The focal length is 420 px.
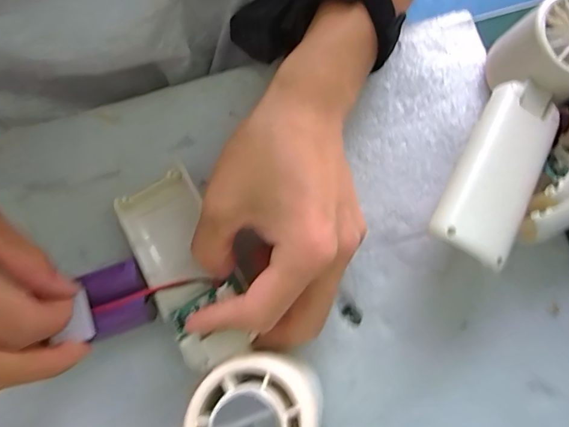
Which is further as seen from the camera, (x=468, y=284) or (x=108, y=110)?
(x=108, y=110)

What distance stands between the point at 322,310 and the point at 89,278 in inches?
4.90

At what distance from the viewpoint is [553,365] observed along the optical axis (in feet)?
0.76

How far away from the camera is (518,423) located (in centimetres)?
22.8

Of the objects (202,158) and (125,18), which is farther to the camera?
(202,158)

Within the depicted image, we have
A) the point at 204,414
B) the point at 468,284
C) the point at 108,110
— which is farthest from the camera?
the point at 108,110

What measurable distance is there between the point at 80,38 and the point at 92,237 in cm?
11.1

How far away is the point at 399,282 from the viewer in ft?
0.80

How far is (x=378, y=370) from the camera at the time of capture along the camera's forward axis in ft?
0.79

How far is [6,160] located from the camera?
0.869ft

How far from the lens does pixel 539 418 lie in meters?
0.23

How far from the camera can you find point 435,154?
0.823ft

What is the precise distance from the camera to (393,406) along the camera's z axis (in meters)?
0.24

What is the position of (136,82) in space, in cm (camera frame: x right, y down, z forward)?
(-9.9, -9.0, 29.3)

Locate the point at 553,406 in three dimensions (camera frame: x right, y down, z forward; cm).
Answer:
(14.9, 10.6, 22.9)

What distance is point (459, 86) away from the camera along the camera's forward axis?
25.5 centimetres

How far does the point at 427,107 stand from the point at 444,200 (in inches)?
3.16

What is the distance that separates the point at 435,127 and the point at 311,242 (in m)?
0.13

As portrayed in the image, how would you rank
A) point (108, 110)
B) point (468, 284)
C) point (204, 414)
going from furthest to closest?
point (108, 110) → point (468, 284) → point (204, 414)

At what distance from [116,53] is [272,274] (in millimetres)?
149

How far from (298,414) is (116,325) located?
10.9 cm

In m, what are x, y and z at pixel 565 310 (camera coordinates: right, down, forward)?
(0.164, 0.056, 0.234)

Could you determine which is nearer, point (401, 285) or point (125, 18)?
point (125, 18)
